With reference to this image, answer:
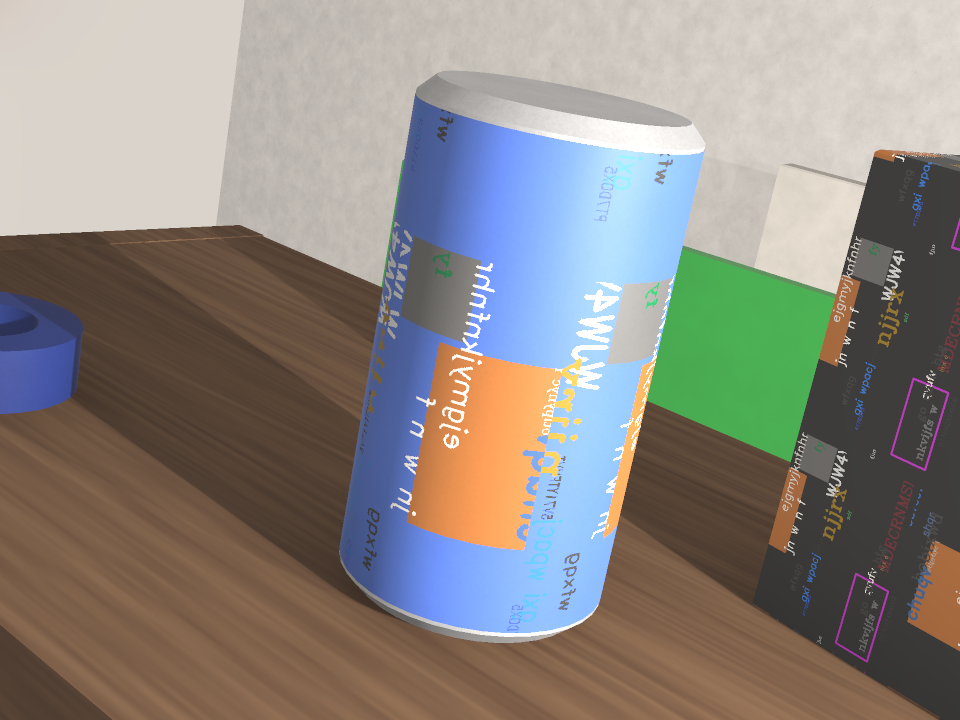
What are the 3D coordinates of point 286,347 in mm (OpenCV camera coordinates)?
(-70, -5, 491)

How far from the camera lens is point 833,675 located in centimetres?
32.9

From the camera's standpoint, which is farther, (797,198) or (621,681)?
(797,198)

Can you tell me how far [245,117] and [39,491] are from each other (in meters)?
5.298

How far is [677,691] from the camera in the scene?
308 mm

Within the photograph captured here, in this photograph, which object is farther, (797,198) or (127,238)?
(797,198)

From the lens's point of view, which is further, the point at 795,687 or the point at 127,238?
the point at 127,238

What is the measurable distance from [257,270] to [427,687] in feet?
1.059

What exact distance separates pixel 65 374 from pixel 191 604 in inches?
4.83

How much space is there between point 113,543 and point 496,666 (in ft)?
0.319

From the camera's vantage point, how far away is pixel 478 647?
0.310 m

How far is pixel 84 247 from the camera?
1.860 feet

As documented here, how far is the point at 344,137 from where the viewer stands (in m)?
5.036

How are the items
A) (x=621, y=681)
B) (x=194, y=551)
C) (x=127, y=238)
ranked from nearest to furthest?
(x=621, y=681) < (x=194, y=551) < (x=127, y=238)

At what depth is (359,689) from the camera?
0.285 meters

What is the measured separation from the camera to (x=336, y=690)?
28.3 cm

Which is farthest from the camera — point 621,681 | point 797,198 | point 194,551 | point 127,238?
point 797,198

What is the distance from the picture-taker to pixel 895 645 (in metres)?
0.325

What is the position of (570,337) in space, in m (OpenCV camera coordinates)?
(0.019, -0.005, 0.288)

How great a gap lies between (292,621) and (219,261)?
0.305 metres

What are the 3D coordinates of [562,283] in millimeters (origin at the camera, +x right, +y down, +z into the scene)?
(17, -16, 283)

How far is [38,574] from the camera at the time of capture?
1.002 feet
